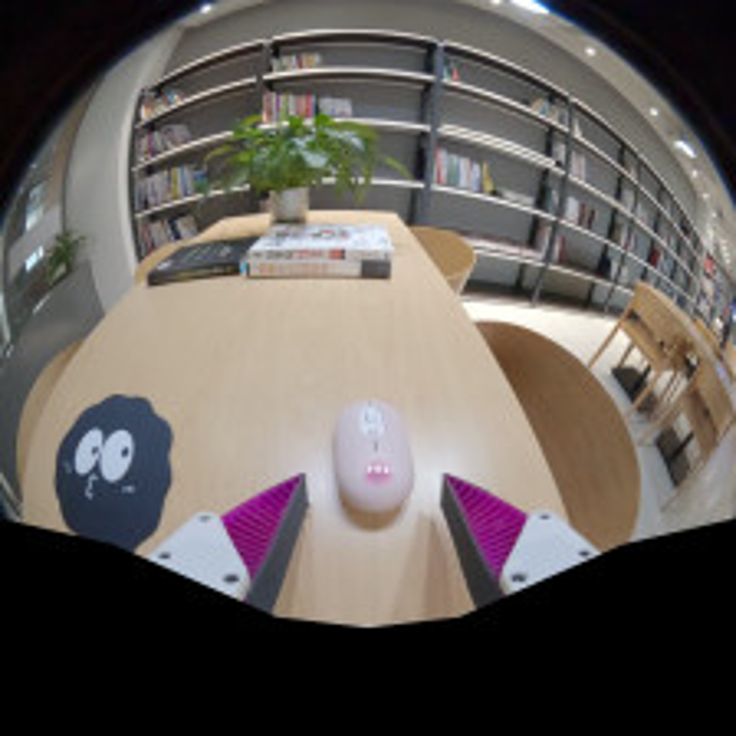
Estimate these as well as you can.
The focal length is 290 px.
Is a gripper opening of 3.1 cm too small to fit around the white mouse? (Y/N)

Y.

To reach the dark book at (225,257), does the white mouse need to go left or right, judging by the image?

left

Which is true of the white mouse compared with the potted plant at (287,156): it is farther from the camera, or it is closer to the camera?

closer

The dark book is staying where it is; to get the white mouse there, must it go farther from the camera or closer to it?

farther

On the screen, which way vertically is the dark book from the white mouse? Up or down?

up

